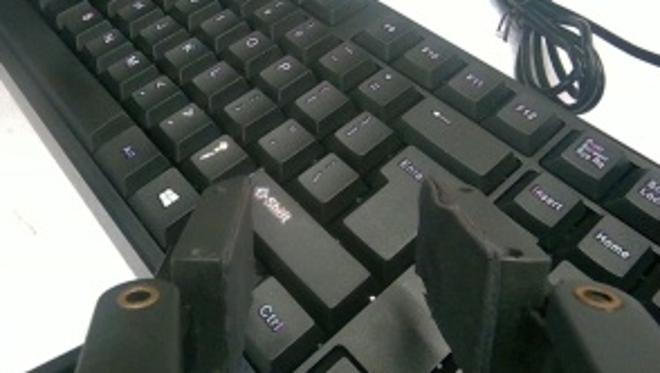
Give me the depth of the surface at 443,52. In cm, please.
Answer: 17.0 centimetres
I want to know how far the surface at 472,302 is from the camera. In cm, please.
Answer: 7.6 centimetres
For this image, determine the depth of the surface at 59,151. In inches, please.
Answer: 6.9 inches
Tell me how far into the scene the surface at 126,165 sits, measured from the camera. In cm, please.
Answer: 14.7 centimetres
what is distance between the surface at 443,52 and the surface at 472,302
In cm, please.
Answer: 11.4 centimetres
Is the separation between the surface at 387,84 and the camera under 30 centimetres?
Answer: Yep
